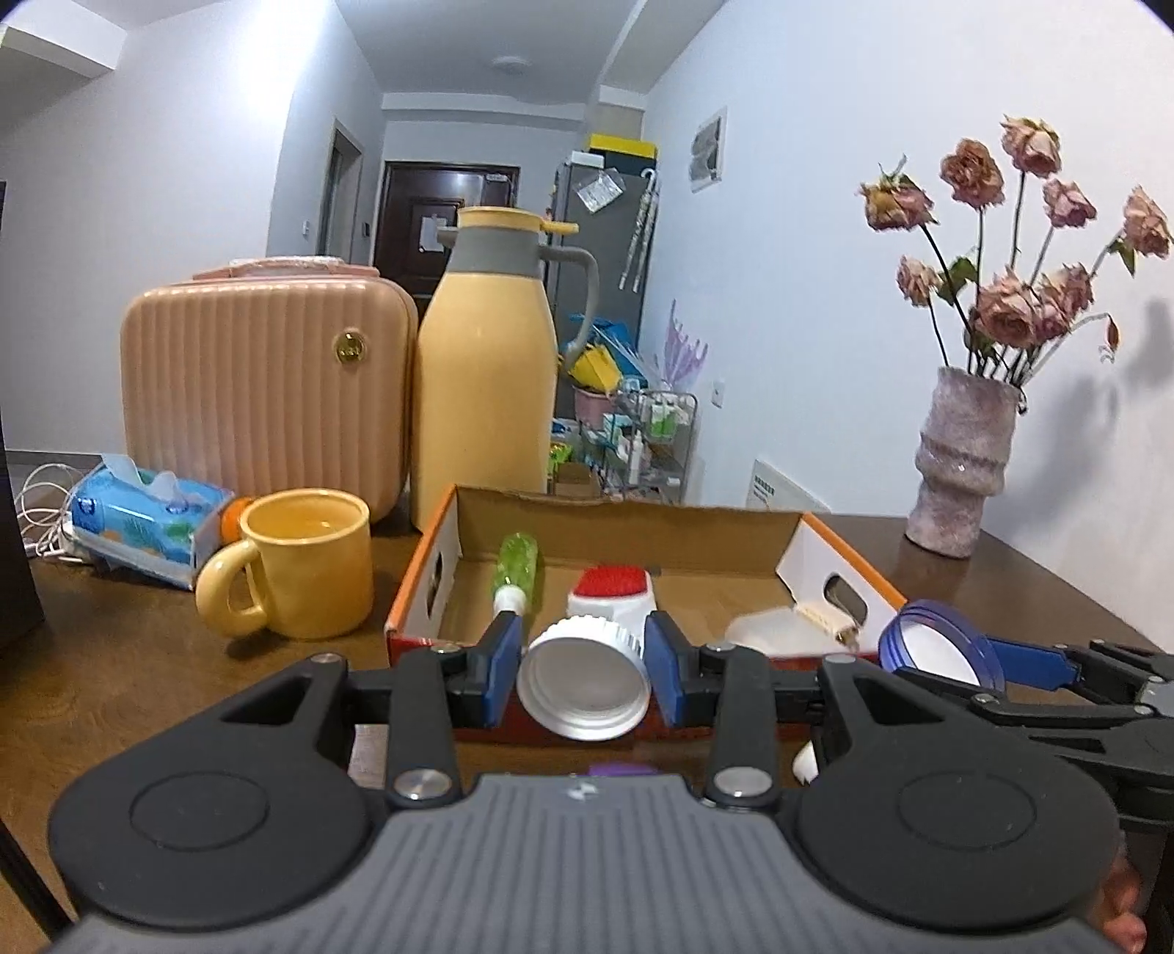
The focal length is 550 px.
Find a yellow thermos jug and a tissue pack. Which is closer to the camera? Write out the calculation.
Yellow thermos jug: at (483, 367), depth: about 46.5 cm
Tissue pack: at (139, 517), depth: about 32.3 cm
Comparison: 32.3 < 46.5
Answer: tissue pack
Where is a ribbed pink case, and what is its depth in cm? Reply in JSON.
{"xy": [263, 381], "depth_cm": 41.9}
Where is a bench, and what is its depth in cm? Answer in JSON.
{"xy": [147, 660], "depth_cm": 26.9}
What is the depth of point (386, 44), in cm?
255.8
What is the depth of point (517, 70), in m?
3.06
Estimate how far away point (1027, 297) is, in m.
0.38
